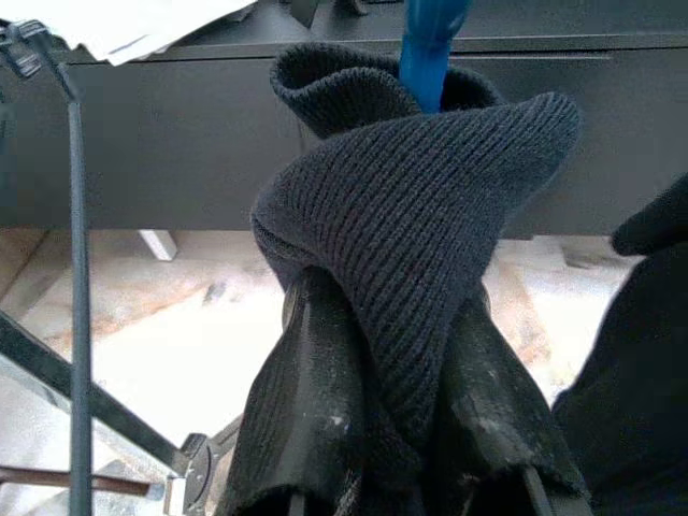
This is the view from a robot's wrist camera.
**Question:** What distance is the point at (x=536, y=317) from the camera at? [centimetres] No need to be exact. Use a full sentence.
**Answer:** The point at (x=536, y=317) appears at a camera distance of 86cm.

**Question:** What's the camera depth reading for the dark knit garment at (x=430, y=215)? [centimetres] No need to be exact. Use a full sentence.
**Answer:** In camera coordinates, the dark knit garment at (x=430, y=215) has a depth of 6cm.

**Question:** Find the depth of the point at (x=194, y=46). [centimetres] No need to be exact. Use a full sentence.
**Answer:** The point at (x=194, y=46) sits 50cm from the camera.

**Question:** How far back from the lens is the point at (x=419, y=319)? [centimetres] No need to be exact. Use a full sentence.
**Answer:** The distance from the camera to the point at (x=419, y=319) is 6cm.

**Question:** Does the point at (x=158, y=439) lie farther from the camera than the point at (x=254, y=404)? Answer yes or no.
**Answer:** yes

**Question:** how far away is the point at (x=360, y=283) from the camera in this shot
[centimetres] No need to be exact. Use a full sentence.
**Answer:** The distance from the camera to the point at (x=360, y=283) is 6cm.

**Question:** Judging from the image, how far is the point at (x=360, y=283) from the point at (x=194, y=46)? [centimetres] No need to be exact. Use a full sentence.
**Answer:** The straight-line distance between the point at (x=360, y=283) and the point at (x=194, y=46) is 54cm.

